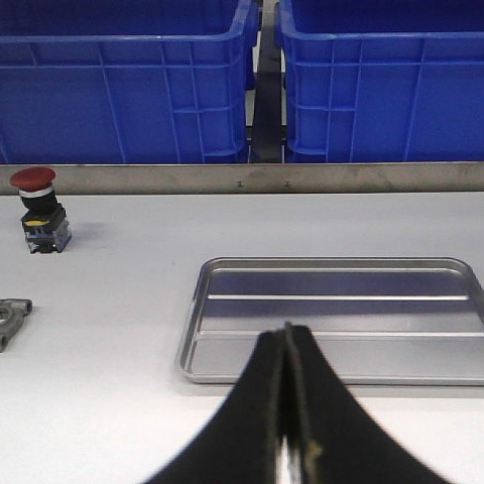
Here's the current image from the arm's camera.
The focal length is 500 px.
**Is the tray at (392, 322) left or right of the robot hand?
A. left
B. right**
B.

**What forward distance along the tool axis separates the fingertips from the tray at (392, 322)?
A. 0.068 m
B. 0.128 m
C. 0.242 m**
C.

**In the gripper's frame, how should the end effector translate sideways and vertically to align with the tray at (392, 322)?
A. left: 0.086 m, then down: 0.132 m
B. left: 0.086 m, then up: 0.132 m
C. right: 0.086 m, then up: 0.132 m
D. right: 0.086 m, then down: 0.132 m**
D.

